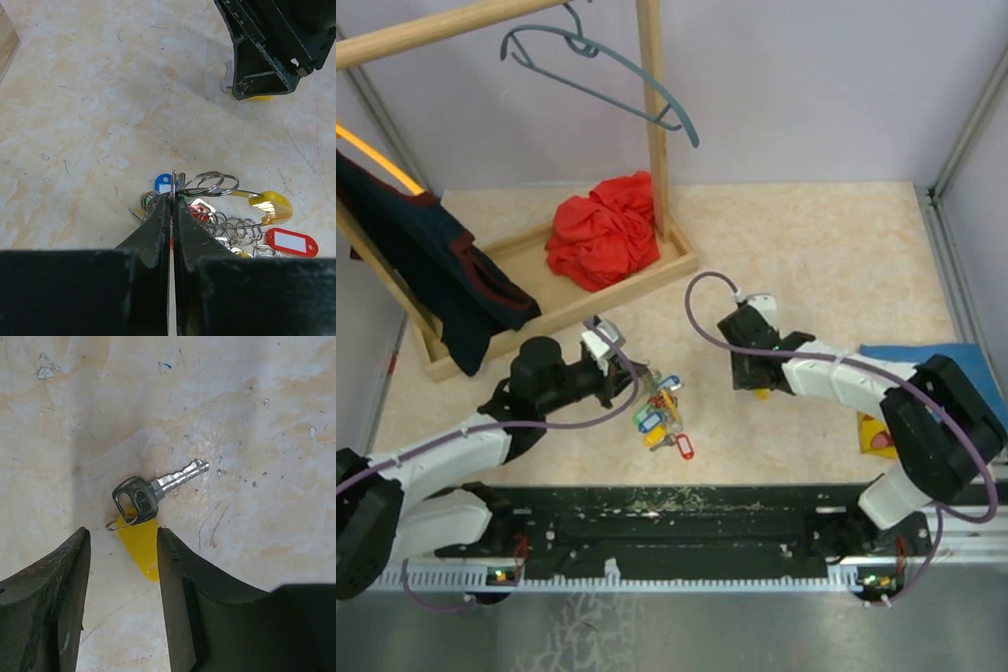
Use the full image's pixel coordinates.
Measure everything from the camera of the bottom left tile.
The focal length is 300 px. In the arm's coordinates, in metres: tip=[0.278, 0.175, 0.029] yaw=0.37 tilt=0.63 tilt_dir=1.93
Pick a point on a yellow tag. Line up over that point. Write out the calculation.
Yellow tag: pixel (143, 544)
Where the gripper would land: (125, 522)
Offset right in the picture ≈ 0.010 m
Offset up in the picture ≈ -0.013 m
Picture right, in the arm's axes = (cos(yaw), sin(yaw)) = (cos(0.37), sin(0.37)) = (0.932, 0.362)
Picture up, in the arm's axes = (-sin(yaw), cos(yaw)) = (-0.362, 0.932)
Move = offset right * picture right + offset up * picture up = 0.010 * (0.932, 0.362) + (-0.013) * (-0.362, 0.932) = (0.014, -0.008) m
New position = tip + move = (0.278, 0.175) + (0.014, -0.008) = (0.292, 0.167) m
Distance to move = sqrt(0.014^2 + (-0.008)^2) = 0.016 m
Already lined up (within 0.02 m)? 0.016 < 0.02, so yes
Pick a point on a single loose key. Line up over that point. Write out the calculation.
Single loose key: pixel (151, 493)
Where the gripper would land: (125, 522)
Offset right in the picture ≈ 0.013 m
Offset up in the picture ≈ 0.016 m
Picture right, in the arm's axes = (cos(yaw), sin(yaw)) = (cos(0.37), sin(0.37)) = (0.932, 0.362)
Picture up, in the arm's axes = (-sin(yaw), cos(yaw)) = (-0.362, 0.932)
Move = offset right * picture right + offset up * picture up = 0.013 * (0.932, 0.362) + 0.016 * (-0.362, 0.932) = (0.006, 0.020) m
New position = tip + move = (0.278, 0.175) + (0.006, 0.020) = (0.284, 0.195) m
Distance to move = sqrt(0.006^2 + 0.020^2) = 0.021 m
Already lined up (within 0.02 m)? 0.021 >= 0.02, so no
